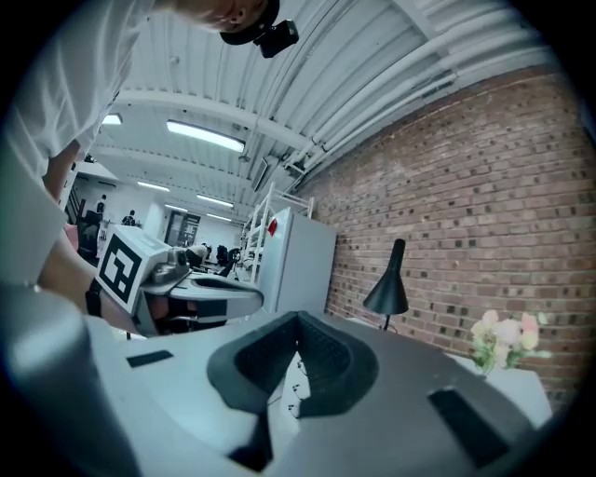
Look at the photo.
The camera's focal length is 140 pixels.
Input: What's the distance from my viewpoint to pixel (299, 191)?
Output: 258.9 cm
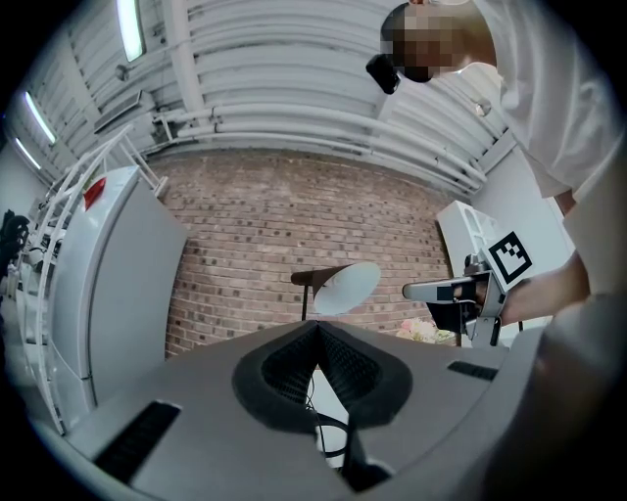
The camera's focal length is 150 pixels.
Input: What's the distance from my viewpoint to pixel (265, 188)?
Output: 110.4 cm
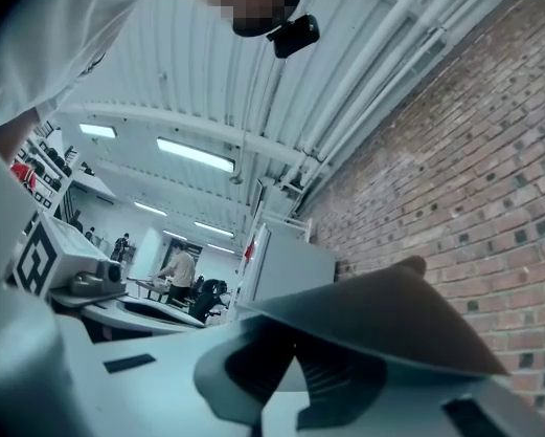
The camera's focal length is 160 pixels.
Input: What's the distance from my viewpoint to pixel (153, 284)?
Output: 233.4 cm
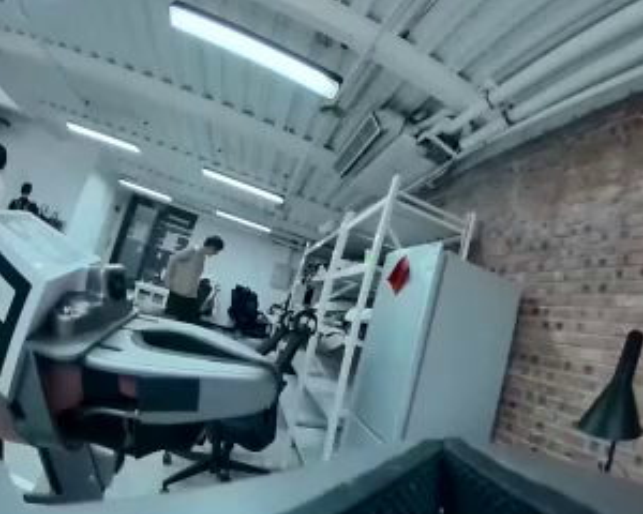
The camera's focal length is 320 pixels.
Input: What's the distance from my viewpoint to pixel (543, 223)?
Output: 140.2 cm
